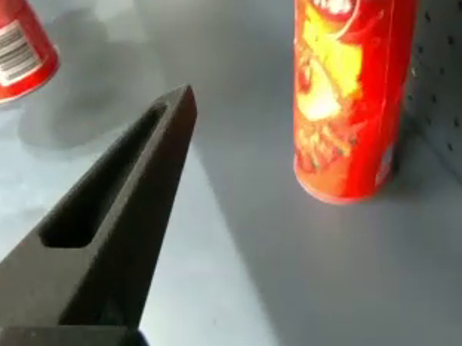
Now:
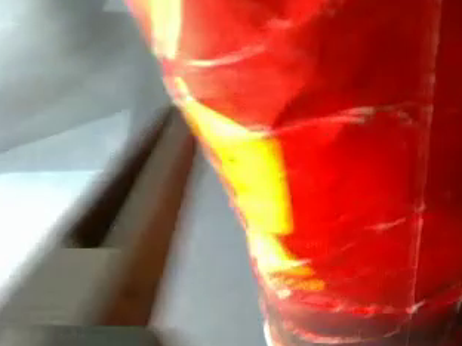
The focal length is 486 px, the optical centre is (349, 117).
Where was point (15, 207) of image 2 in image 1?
hidden
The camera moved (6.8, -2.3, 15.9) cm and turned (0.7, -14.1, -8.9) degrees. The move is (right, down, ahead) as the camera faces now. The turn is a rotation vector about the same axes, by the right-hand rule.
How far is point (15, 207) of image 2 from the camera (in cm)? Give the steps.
Same point in image 1: hidden, so can't triangulate
Depth ≈ 22.0 cm
